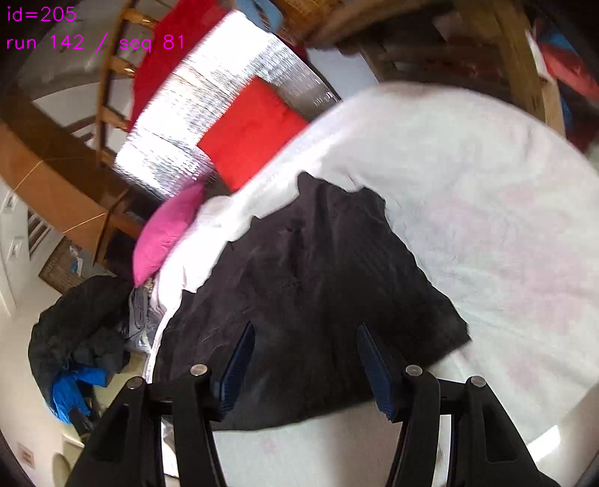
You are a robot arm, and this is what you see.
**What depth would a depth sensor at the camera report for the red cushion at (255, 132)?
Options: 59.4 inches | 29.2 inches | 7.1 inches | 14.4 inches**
29.2 inches

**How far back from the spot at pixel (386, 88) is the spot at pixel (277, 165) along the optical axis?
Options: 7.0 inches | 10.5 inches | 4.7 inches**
7.0 inches

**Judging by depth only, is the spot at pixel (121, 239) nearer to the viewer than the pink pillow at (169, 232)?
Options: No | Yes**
No

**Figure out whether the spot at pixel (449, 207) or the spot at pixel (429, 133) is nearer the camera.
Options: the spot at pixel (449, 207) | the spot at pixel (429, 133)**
the spot at pixel (449, 207)

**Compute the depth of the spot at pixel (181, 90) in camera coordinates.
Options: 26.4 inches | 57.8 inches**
26.4 inches

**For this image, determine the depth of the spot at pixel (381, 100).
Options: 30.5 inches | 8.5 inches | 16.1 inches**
16.1 inches

